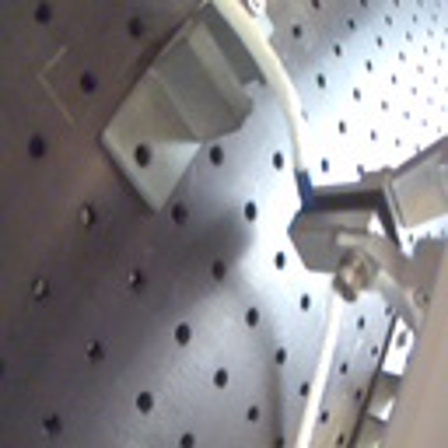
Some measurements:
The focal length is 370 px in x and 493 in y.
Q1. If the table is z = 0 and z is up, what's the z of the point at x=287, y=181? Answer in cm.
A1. 0.0

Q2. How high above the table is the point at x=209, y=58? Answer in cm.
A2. 2.8

